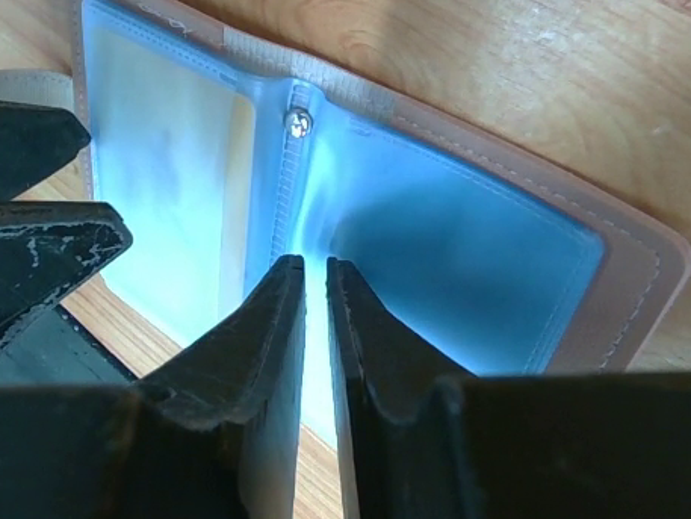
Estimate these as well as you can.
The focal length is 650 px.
(1) Compute the lateral displacement of the card holder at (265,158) from the center of the fingertips.
Solution: 0.8 centimetres left.
(2) What is the distance between the camera and the card holder?
Solution: 15.1 centimetres.
